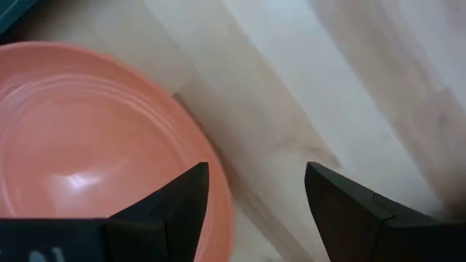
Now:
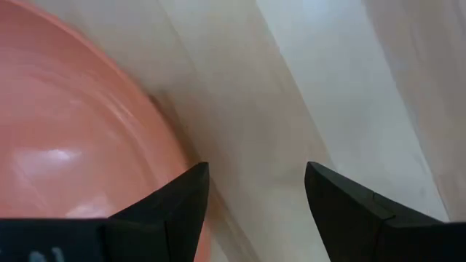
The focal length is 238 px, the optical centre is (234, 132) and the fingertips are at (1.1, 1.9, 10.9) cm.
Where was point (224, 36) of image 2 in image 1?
[215, 44]
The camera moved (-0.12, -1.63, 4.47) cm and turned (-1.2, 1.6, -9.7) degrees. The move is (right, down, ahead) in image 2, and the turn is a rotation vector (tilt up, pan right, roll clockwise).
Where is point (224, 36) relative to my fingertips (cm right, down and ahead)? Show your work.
Same point in image 1: (215, 44)
Lens distortion: small
Corrected for the turn = (215, 44) rotated by (1.2, -1.6, 9.7) degrees = (224, 36)
Disparity in x = 224 - 224 = 0 px, too small to triangulate
Estimated depth ≈ 12.9 cm
Right of the camera = (x - centre x) × depth / focal length = (224 - 234) × 12.9 / 238 = -0.5 cm
Down from the camera = (y - centre y) × depth / focal length = (36 - 132) × 12.9 / 238 = -5.2 cm
Offset = (right, down, depth) - fingertips = (-0.5, -5.2, 12.9) - (1.1, 1.9, 10.9) = (-1.6, -7.1, 2.0) cm
Is that point where the fingertips would close? no
